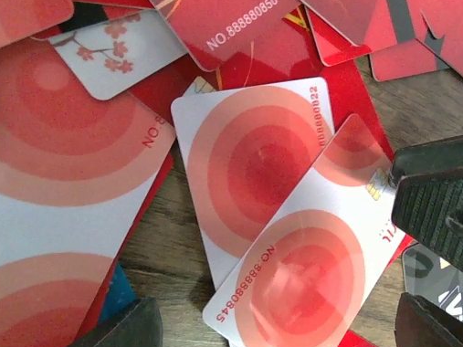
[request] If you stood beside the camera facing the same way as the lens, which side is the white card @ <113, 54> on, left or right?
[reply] left
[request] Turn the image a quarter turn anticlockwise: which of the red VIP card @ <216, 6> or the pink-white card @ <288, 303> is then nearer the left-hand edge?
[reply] the red VIP card
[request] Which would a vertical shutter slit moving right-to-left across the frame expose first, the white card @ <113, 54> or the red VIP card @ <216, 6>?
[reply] the red VIP card
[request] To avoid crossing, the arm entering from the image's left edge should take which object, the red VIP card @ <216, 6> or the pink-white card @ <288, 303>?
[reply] the red VIP card
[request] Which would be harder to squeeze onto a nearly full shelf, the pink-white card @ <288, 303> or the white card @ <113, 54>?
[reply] the pink-white card
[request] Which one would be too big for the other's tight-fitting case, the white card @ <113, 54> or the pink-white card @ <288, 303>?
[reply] the pink-white card
